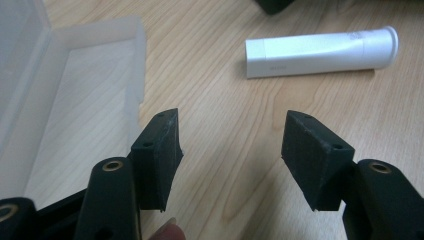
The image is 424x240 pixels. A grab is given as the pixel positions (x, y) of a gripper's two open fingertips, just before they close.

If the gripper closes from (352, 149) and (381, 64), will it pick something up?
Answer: No

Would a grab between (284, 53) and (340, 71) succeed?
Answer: No

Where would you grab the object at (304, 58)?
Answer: [[334, 96], [361, 29]]

